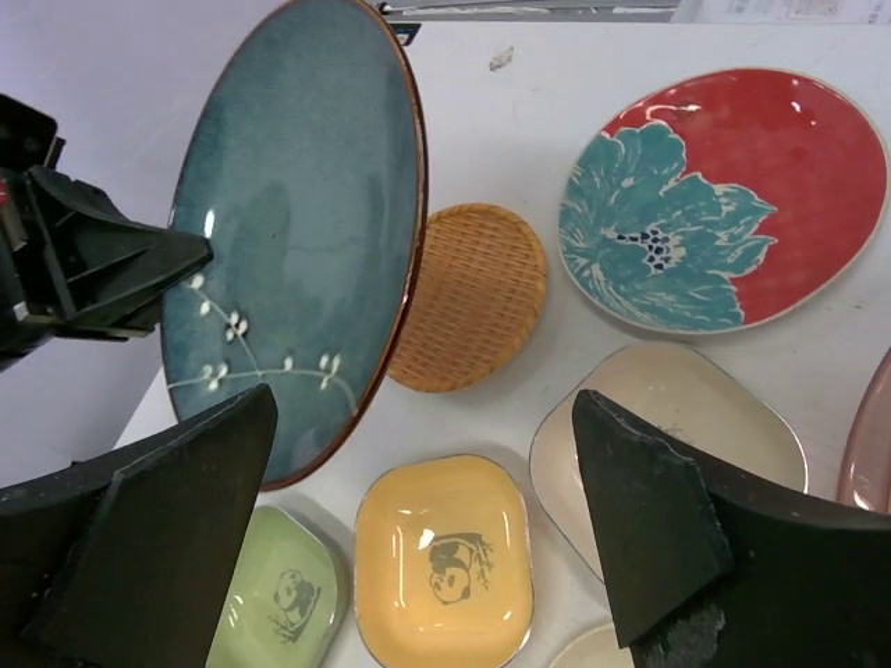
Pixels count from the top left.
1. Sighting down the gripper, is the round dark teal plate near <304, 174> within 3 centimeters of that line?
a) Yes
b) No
b) No
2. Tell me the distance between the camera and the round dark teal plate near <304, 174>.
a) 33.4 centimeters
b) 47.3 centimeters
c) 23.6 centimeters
c) 23.6 centimeters
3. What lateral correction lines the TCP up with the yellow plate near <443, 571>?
0.4 centimeters right
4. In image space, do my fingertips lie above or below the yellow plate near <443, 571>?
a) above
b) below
a) above
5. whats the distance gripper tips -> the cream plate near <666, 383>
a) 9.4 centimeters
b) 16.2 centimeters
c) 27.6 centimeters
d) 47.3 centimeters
c) 27.6 centimeters
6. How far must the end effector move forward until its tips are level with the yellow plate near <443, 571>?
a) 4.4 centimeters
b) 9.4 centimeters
a) 4.4 centimeters
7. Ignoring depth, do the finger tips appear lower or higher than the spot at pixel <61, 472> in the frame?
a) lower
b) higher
b) higher
